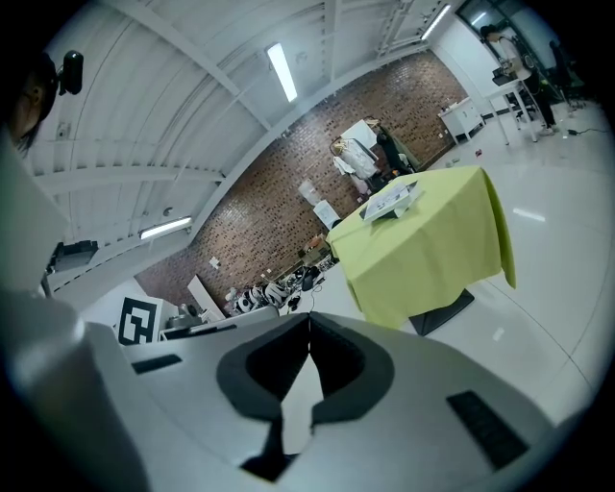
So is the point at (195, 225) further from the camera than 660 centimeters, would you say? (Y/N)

N.

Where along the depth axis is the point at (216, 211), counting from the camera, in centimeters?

314.9 centimeters.

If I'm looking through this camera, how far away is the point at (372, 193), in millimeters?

2748 millimeters.

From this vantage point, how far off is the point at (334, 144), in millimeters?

2213 millimeters.

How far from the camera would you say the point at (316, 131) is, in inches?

97.7 inches.

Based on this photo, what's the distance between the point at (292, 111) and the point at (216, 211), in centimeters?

281.9 centimeters.

